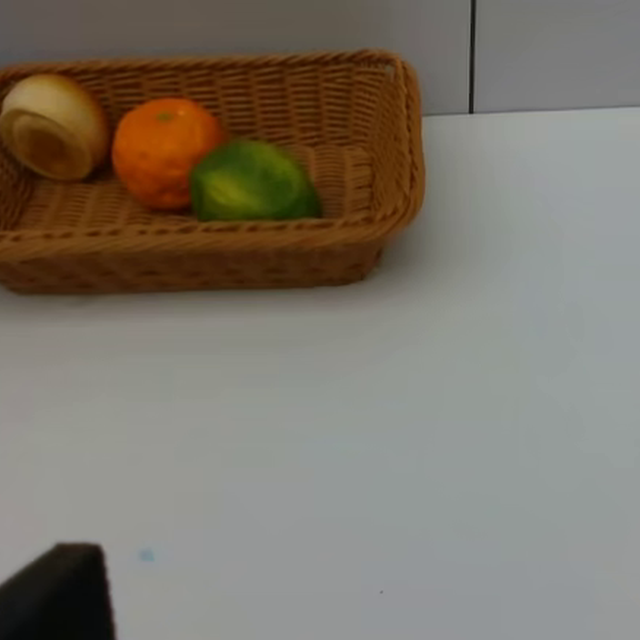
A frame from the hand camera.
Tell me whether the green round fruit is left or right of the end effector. Left, I think.
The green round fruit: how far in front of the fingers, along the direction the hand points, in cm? The green round fruit: 40.8 centimetres.
